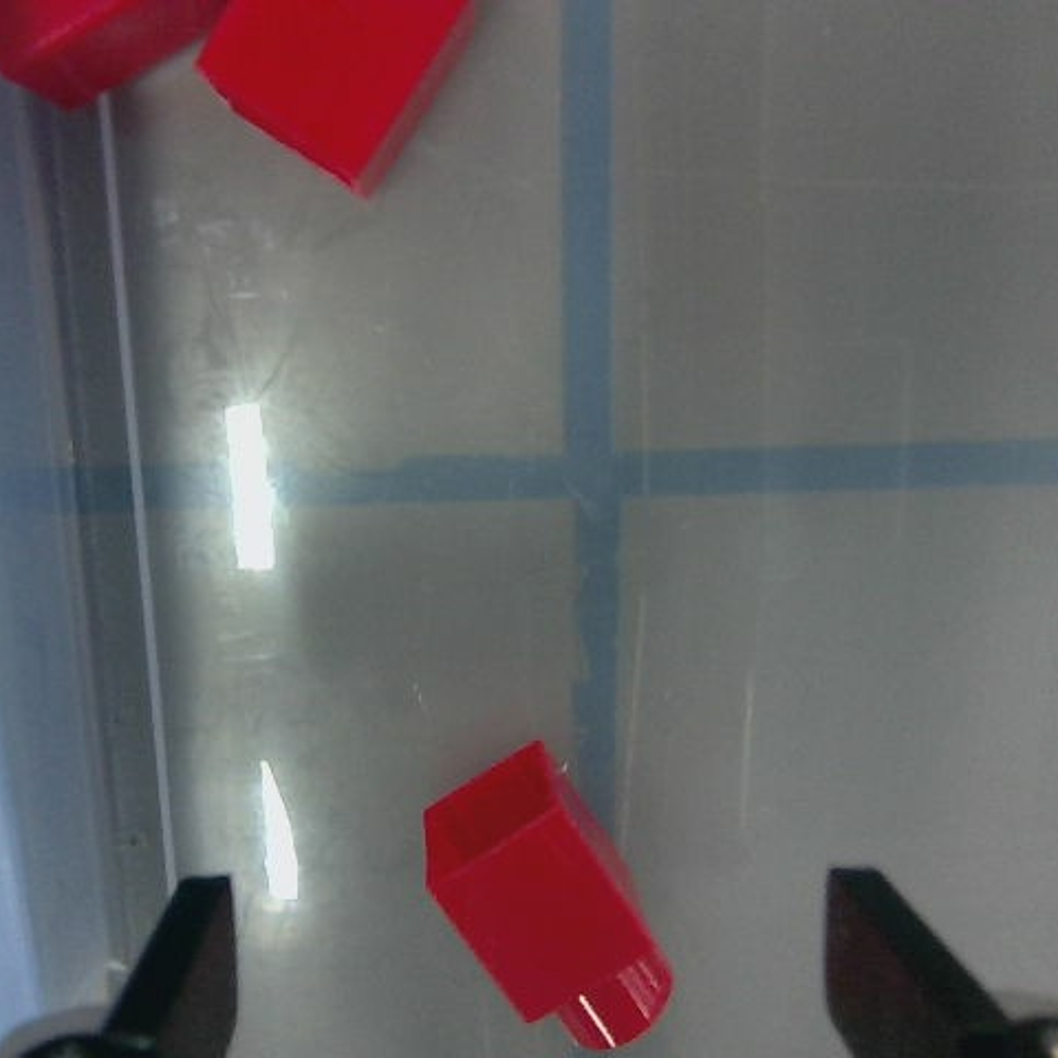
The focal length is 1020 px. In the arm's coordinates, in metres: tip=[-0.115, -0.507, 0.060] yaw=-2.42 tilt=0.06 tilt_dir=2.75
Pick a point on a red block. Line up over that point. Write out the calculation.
Red block: pixel (530, 876)
Going straight down, the gripper lands at: (491, 729)
Offset right in the picture ≈ 0.004 m
Offset up in the picture ≈ -0.013 m
Picture right, in the arm's axes = (cos(yaw), sin(yaw)) = (cos(-2.42), sin(-2.42)) = (-0.751, -0.661)
Picture up, in the arm's axes = (-sin(yaw), cos(yaw)) = (0.661, -0.751)
Move = offset right · picture right + offset up · picture up = 0.004 · (-0.751, -0.661) + (-0.013) · (0.661, -0.751) = (-0.012, 0.007) m
Target = tip + move = (-0.115, -0.507) + (-0.012, 0.007) = (-0.127, -0.500) m
Distance to move = √((-0.012)² + 0.007²) = 0.014 m
Lined up to begin with (within 0.02 m)? 0.014 < 0.02, so yes
